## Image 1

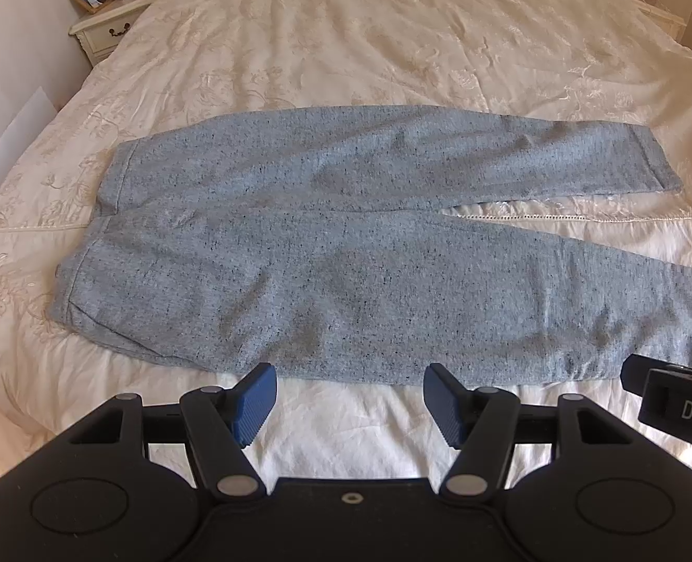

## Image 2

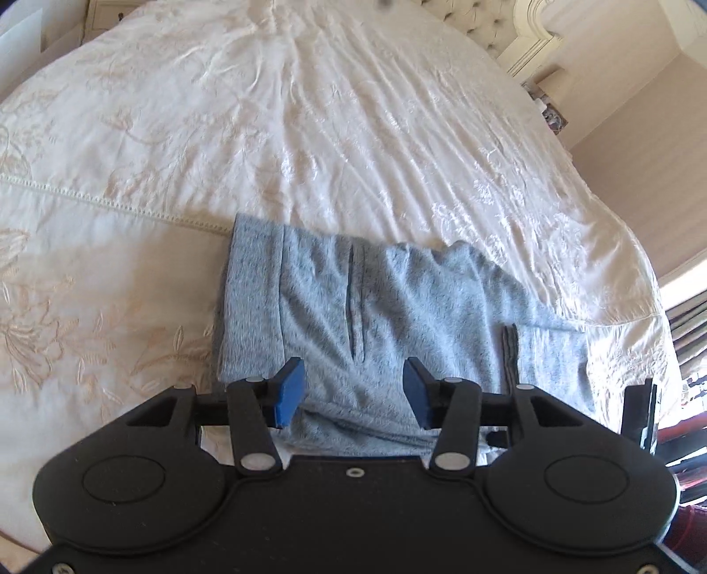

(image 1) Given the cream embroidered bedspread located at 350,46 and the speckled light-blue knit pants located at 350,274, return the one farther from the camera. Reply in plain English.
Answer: The farther one is the cream embroidered bedspread.
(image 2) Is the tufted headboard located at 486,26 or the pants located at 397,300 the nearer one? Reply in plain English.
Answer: The pants is closer to the camera.
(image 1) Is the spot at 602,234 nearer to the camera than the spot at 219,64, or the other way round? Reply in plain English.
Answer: Closer: the spot at 602,234
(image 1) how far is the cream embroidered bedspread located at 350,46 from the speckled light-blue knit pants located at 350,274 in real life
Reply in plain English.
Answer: ~50.7 centimeters
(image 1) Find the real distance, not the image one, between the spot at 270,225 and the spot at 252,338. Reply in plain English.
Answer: My estimate is 13.2 centimeters.
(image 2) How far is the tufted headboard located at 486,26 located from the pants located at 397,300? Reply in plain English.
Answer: Close to 197.6 centimeters.
